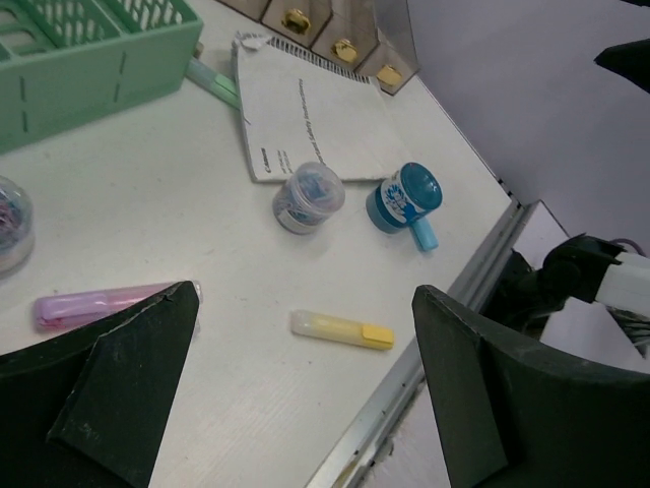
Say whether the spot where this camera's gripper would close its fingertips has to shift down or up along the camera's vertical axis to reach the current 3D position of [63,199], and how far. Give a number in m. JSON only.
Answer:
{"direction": "up", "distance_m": 0.055}

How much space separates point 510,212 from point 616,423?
0.73m

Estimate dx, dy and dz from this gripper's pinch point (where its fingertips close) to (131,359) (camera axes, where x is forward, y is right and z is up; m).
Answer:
(-0.049, -0.042, -0.012)

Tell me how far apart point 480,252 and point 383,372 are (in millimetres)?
286

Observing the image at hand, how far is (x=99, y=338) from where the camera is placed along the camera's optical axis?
9.1cm

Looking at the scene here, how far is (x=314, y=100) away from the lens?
1.762 ft

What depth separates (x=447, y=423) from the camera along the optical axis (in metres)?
0.11

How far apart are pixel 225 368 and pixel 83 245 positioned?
0.15m

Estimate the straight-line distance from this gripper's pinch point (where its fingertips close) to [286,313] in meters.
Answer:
0.24

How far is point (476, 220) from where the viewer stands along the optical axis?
633 mm

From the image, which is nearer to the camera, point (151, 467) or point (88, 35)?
point (151, 467)

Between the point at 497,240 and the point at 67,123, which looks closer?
the point at 67,123

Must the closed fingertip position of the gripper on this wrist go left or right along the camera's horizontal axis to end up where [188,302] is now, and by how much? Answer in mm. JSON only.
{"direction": "left", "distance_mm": 41}

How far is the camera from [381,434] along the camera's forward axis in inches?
15.45

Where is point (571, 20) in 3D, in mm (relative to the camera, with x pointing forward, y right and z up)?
(611, 393, 351)

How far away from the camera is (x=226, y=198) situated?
40.1 cm

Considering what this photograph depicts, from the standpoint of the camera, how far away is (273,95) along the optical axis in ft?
1.61

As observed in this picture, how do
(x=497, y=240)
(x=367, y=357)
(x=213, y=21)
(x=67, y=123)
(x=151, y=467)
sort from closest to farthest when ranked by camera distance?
(x=151, y=467) → (x=67, y=123) → (x=367, y=357) → (x=213, y=21) → (x=497, y=240)

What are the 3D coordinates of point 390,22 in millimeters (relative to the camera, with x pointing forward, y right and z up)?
(688, 127, 391)

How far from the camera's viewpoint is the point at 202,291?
0.35 meters

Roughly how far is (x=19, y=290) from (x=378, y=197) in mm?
367

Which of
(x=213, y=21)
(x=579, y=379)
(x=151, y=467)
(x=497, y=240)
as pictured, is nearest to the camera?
(x=579, y=379)

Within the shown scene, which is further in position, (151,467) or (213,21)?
(213,21)

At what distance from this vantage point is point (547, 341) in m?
0.60

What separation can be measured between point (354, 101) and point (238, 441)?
47.3 cm

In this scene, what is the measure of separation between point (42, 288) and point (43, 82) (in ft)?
0.48

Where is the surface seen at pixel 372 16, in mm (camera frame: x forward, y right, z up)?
(617, 86, 360)
